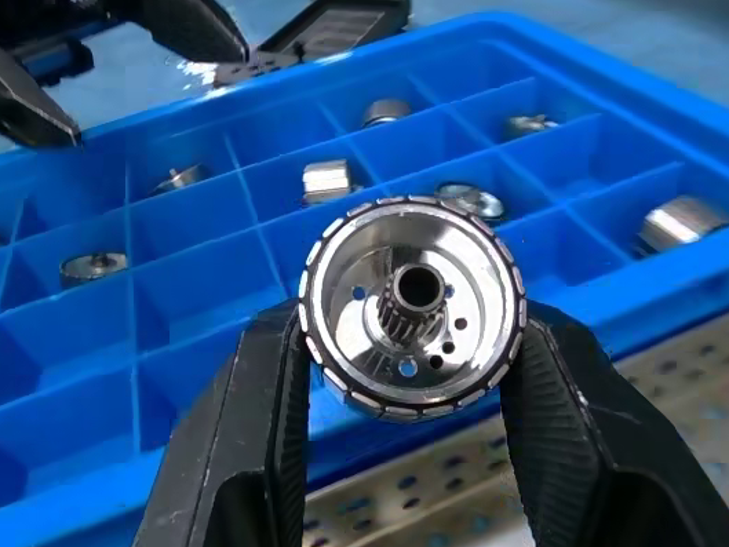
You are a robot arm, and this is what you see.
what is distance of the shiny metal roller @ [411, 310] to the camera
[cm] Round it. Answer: 8 centimeters, roughly.
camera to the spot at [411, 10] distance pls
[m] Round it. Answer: Roughly 0.52 meters.
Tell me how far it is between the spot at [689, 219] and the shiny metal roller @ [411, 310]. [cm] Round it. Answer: About 15 centimeters, straight-line.
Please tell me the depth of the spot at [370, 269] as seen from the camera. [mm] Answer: That's 92 millimeters.
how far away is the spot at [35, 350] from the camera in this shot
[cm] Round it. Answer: About 21 centimeters.
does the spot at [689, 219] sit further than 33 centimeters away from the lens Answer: no
